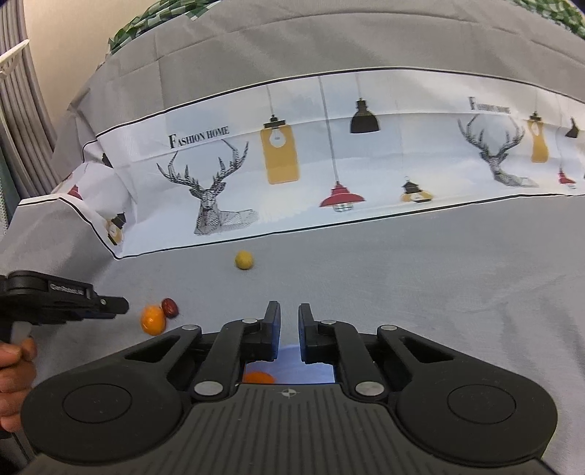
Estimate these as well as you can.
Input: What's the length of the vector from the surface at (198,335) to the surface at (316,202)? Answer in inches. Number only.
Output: 16.4
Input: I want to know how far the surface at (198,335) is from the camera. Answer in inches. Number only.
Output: 3.6
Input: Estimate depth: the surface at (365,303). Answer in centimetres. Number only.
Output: 31.0
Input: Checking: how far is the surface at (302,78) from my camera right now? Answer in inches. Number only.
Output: 17.0
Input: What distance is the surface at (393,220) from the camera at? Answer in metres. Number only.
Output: 0.410
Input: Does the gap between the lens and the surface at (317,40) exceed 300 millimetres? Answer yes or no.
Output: yes
